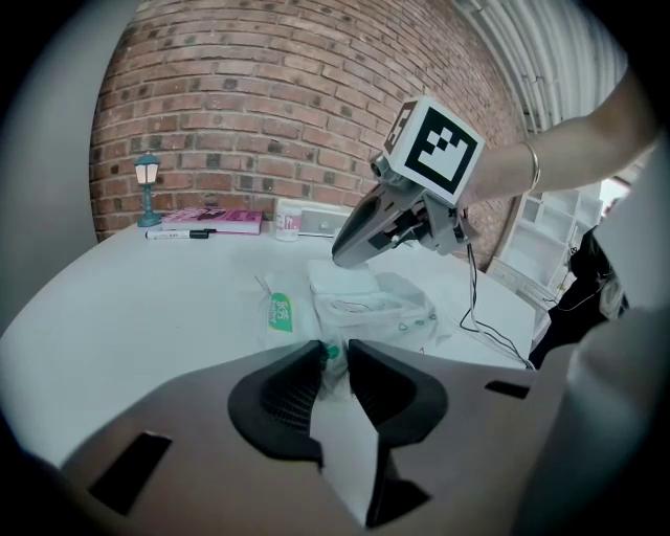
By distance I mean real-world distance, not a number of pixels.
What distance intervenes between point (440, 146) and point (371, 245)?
0.11m

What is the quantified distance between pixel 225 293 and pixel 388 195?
21.3 cm

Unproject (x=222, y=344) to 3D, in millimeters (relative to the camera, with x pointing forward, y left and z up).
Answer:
(108, 93, -66)

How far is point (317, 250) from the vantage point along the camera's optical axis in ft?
1.08

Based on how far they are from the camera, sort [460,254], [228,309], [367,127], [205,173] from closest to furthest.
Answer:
1. [228,309]
2. [205,173]
3. [367,127]
4. [460,254]

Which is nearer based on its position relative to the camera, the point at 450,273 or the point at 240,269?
the point at 240,269

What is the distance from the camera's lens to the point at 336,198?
53.4 cm

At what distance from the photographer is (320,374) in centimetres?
10.0

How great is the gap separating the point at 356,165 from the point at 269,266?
0.48m

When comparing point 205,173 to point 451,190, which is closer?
point 451,190

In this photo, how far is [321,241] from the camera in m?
0.39

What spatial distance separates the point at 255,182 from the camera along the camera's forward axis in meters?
0.41

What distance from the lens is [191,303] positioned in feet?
0.43

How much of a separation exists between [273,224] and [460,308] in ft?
1.63

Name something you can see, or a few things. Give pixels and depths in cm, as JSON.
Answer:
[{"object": "wet wipes pack", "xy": [281, 313], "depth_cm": 11.9}]

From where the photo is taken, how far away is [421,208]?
137mm

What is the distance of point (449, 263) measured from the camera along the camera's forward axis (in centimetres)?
51.0

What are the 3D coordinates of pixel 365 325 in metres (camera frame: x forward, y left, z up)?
(0.120, -0.026, -0.047)
